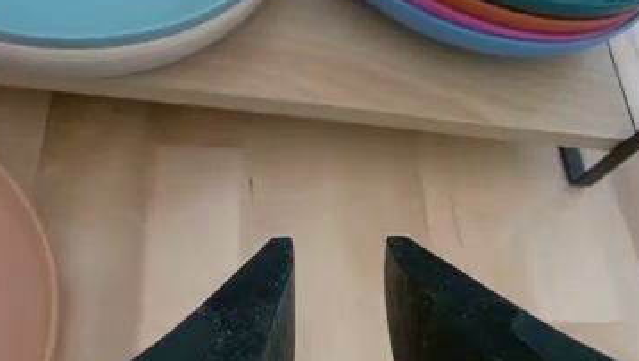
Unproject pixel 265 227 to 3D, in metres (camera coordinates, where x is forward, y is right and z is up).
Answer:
(0.265, -0.025, -0.021)

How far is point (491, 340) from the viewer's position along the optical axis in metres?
0.069

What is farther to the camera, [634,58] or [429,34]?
[634,58]

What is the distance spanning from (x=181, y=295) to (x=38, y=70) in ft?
0.350

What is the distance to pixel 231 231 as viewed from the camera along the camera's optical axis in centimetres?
26.1

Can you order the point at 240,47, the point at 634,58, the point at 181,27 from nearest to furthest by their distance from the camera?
the point at 181,27 < the point at 240,47 < the point at 634,58

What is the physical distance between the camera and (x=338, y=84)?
0.255 m

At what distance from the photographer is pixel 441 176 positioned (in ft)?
0.983

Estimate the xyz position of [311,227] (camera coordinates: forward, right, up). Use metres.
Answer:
(0.271, -0.004, -0.022)

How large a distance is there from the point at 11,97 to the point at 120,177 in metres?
0.067

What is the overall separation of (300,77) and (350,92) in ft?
0.075

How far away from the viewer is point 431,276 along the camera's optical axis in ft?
0.292

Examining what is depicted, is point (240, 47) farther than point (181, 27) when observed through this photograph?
Yes

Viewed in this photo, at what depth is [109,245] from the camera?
24.5 cm

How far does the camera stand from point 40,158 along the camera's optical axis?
25.6 centimetres

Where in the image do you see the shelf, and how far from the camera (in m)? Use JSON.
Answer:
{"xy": [439, 75], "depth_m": 0.269}

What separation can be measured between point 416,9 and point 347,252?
111mm

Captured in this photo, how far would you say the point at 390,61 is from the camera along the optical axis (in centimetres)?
26.7
